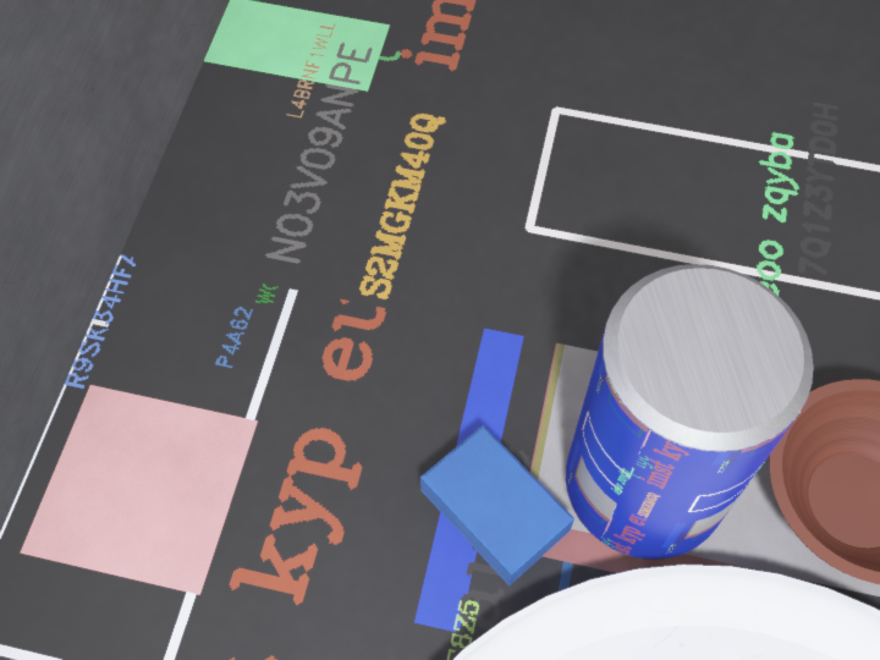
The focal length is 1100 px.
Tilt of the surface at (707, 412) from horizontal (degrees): 0
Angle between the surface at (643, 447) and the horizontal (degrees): 90
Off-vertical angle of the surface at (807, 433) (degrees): 35
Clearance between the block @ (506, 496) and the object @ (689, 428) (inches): 0.2
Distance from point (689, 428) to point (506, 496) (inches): 4.6
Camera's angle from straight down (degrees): 28
